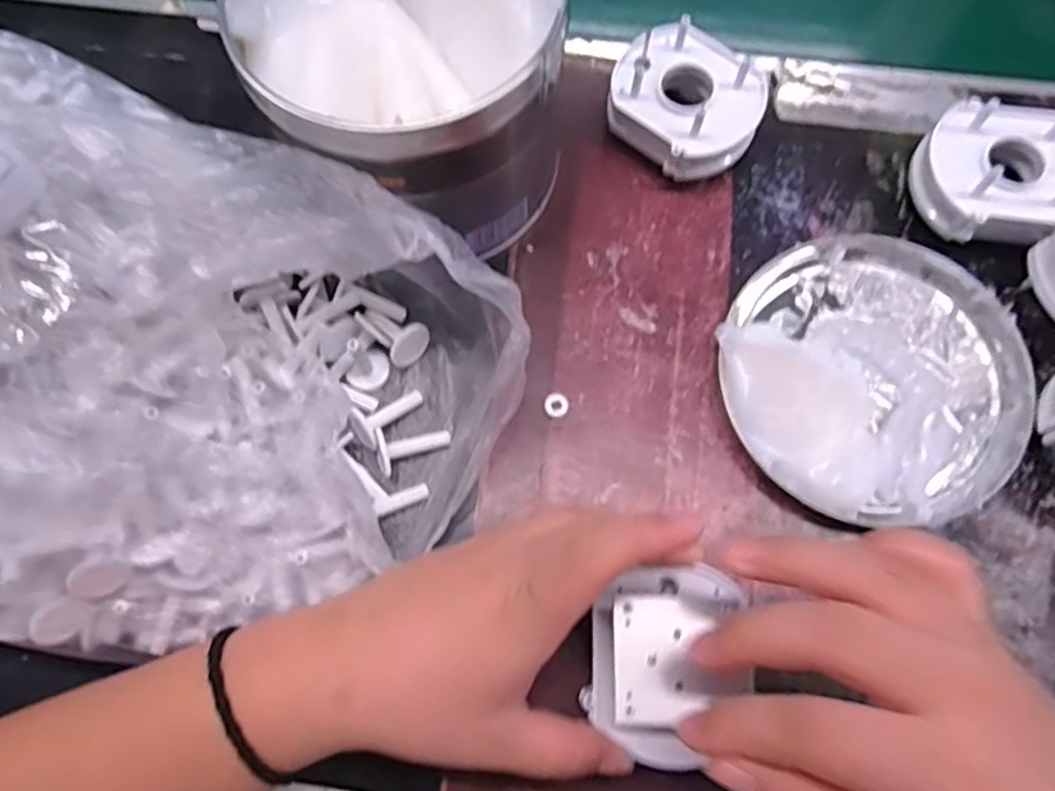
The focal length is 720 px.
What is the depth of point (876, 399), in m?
0.293
